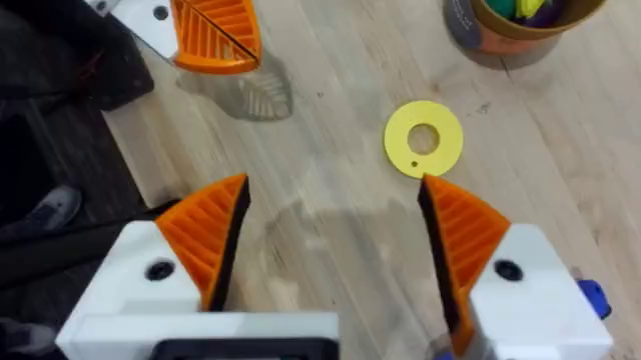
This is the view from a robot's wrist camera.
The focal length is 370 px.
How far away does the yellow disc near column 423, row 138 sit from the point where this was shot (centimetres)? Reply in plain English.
The yellow disc near column 423, row 138 sits about 42.8 centimeters away.
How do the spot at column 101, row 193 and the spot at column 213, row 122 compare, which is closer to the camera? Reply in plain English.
the spot at column 213, row 122
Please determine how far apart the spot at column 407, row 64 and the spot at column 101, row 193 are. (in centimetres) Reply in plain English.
Around 120.8 centimeters, point to point.
